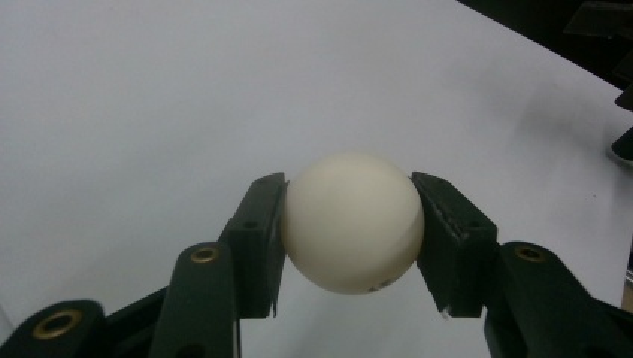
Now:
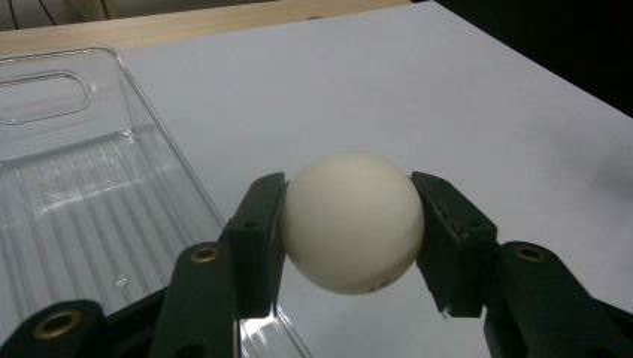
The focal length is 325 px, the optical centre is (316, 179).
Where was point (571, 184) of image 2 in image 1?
[497, 134]
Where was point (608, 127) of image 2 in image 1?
[532, 66]
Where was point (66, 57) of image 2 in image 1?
out of view
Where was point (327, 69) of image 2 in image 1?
[207, 26]
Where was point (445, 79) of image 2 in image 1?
[357, 27]
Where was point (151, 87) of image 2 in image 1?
out of view
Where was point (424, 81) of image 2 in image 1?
[331, 31]
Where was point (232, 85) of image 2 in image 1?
[67, 57]
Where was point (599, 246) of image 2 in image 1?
[528, 202]
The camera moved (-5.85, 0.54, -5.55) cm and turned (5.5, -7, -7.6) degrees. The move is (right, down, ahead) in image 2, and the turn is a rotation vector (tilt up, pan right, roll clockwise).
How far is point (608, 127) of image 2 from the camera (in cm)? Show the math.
Match in image 1: (532, 66)
Lens distortion: small
Corrected for the turn = (532, 66) rotated by (-5.5, 7, 7.6) degrees = (600, 125)
Shift in x = 600 − 608 = -8 px, too small to triangulate
Depth by eye ≈ 42.4 cm
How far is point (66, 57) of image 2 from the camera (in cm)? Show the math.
Match in image 1: out of view, so can't triangulate
Depth by eye ≈ 20.0 cm
